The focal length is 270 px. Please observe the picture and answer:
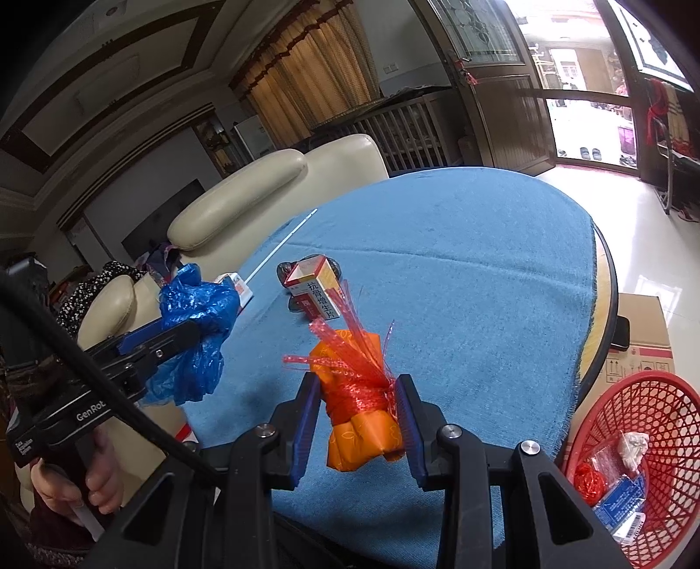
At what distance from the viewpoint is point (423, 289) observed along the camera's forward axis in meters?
0.355

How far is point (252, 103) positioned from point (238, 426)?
490.3 centimetres

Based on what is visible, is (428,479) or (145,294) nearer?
(428,479)

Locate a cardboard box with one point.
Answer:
[641, 332]

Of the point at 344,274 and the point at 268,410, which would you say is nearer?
the point at 268,410

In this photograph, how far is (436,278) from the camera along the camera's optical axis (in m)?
0.360

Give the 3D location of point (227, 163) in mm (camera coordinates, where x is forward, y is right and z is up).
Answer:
(3691, -2143, 2453)

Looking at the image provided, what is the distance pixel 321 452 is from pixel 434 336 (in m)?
0.174

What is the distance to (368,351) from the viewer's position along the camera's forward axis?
0.413ft

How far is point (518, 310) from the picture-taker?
261 millimetres

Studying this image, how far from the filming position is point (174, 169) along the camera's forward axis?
3185 millimetres

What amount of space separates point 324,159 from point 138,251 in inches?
153.30

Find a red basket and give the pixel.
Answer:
[634, 459]

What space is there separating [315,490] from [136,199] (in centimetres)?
467.6

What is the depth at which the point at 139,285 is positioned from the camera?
0.647 meters

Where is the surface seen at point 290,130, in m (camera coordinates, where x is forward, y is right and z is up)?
(3.405, -0.987, 2.739)

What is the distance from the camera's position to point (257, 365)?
387 mm

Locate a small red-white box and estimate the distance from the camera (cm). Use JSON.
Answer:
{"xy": [313, 290], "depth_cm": 35.9}

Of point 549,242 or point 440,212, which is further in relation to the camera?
point 440,212

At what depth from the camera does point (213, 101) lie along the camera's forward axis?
3.097 meters
